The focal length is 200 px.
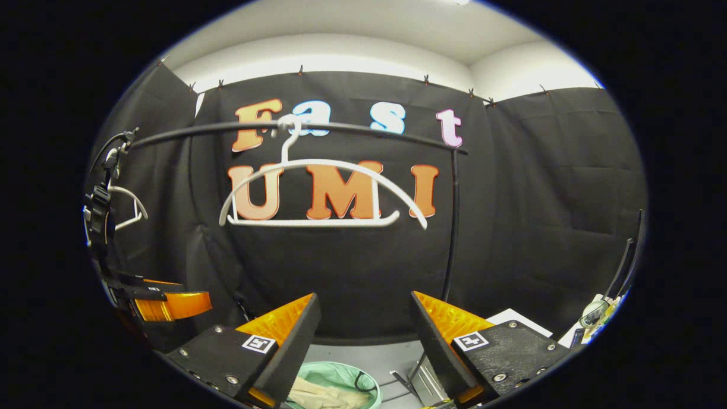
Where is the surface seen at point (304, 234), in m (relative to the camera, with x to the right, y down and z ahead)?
(-0.294, 0.167, 0.890)

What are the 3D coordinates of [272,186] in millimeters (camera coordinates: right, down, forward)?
(-452, -106, 861)

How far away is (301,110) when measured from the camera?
874 millimetres

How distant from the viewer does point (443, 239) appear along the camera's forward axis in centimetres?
100.1

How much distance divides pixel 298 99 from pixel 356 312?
57.75 inches

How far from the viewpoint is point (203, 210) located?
780 millimetres

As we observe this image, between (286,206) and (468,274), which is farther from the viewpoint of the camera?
(468,274)

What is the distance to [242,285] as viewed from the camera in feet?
3.022

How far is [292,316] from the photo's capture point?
9.8 cm

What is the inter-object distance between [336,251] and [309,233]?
171 millimetres

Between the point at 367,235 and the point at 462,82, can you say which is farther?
the point at 462,82

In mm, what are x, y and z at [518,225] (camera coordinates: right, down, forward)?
(988, 134, 900)

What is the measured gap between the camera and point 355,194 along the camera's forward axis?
0.900 m

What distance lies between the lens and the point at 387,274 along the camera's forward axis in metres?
0.966

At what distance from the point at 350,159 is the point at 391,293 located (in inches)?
34.60

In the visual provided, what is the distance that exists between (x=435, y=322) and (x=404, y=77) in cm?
139.2

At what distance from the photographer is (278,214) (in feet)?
2.865

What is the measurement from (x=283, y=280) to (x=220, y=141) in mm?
972

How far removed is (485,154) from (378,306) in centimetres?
132.0

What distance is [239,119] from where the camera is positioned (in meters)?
0.816
